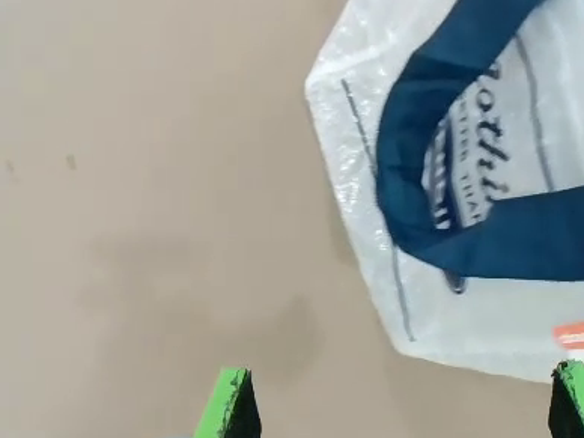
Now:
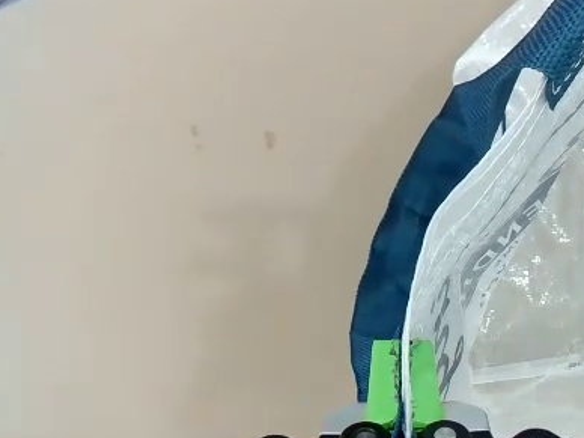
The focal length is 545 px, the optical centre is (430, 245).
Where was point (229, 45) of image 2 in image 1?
[29, 83]
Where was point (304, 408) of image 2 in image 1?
[143, 404]
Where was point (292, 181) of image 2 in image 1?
[95, 197]
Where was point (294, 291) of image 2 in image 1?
[112, 297]
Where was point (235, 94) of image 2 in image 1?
[38, 127]
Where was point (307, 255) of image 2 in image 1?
[118, 262]
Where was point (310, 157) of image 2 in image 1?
[108, 172]
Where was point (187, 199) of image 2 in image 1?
[11, 230]
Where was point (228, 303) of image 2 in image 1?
[59, 319]
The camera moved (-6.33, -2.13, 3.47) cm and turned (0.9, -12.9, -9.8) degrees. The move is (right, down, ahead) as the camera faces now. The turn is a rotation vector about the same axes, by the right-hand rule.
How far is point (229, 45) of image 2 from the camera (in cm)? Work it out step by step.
Match in image 1: (29, 83)
Lens distortion: too large to triangulate
Estimated depth ≈ 38.1 cm
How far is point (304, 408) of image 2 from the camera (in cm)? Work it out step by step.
Match in image 1: (143, 404)
Lens distortion: too large to triangulate
Estimated depth ≈ 38.6 cm
